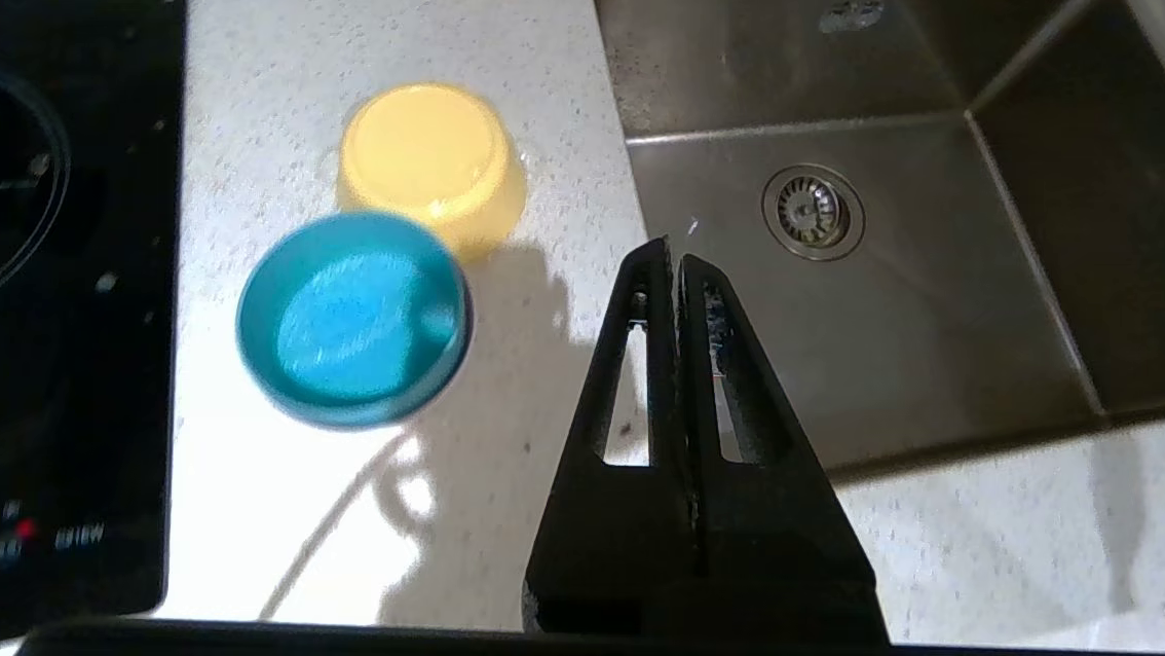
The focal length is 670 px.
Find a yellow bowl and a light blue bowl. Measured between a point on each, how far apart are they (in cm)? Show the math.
Yellow bowl: at (429, 164), depth: about 38.5 cm
Light blue bowl: at (351, 318), depth: about 38.1 cm
Offset across the image: about 9.9 cm
Depth offset = 38.5 - 38.1 = 0.4 cm
Straight-line distance = sqrt(offset across the image^2 + depth offset^2) = sqrt(9.9^2 + 0.4^2) = 9.9 cm
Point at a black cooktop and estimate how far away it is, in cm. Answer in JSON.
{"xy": [64, 25], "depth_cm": 43.7}
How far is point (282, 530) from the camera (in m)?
0.35
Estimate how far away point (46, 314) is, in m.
0.37
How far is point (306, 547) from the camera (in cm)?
34.8
